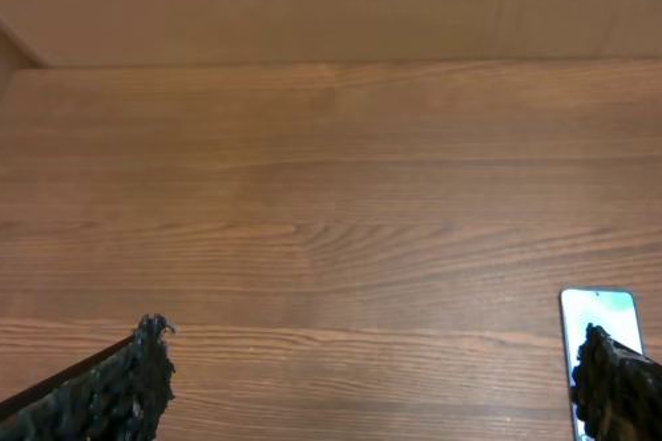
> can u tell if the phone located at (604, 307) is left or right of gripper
right
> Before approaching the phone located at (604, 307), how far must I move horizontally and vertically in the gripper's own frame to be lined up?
right: 0.241m, down: 0.230m
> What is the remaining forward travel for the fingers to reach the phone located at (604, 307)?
around 0.292m
